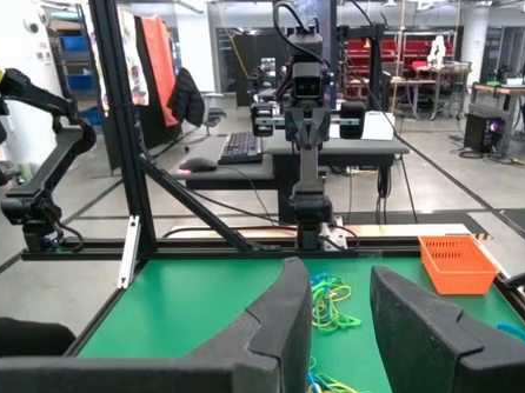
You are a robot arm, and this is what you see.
Is the orange basket at (459, 259) too wide to be grasped by fingers that can open only to 60 mm?
[a] Yes [b] No
-> [a]
Given that the metal bracket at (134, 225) won't move, must the orange basket at (459, 259) go left or right to reach it?
[a] left [b] right
-> [a]
